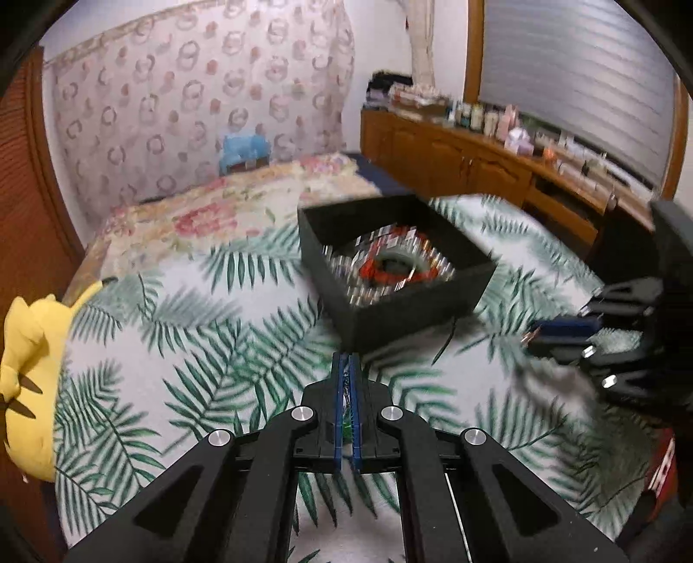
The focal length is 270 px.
Looking through the camera, the surface at [544, 368] is about 180 millimeters away.
The straight-line distance between the surface at [147, 417] and the surface at [251, 148] is 1942 millimeters.
From where the picture was taken, the surface at [220, 362] is about 182 millimeters away.
The surface at [276, 408] lies at roughly 161 millimeters from the camera.
